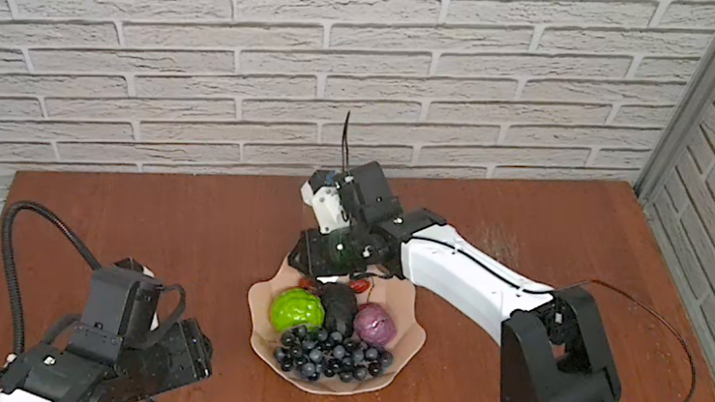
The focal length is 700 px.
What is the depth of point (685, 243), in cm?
118.6
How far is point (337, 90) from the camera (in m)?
1.144
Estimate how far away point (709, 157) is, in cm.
112.1
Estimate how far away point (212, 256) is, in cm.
114.2
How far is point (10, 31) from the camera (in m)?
1.053
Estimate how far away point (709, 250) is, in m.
1.108
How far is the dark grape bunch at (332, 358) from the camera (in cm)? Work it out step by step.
Real size ~ 16.1 cm
Edge pixels: (273, 349), (390, 366)
Size in pixels = sqrt((390 - 273)**2 + (366 - 349)**2) = 118 px
Depth = focal length * real size / size in pixels = 700 * 16.1 / 118 = 95.5 cm
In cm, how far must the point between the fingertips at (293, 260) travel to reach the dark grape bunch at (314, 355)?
17.9
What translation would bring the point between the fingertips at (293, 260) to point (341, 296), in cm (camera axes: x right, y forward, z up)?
6.9, -1.5, -5.3
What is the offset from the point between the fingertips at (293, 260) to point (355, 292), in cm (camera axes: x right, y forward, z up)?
9.2, -0.2, -4.8
